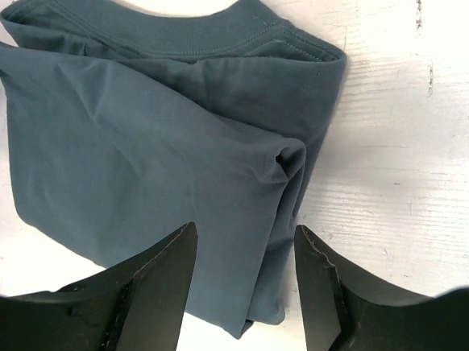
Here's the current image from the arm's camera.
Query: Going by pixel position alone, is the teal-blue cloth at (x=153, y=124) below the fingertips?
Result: No.
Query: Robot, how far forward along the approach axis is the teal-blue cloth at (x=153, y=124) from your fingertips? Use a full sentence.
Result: Looking down the gripper's axis, the fingertips are behind the teal-blue cloth at (x=153, y=124) by 91 millimetres.
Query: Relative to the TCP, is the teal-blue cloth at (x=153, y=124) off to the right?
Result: No
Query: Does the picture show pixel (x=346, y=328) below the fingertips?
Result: Yes.
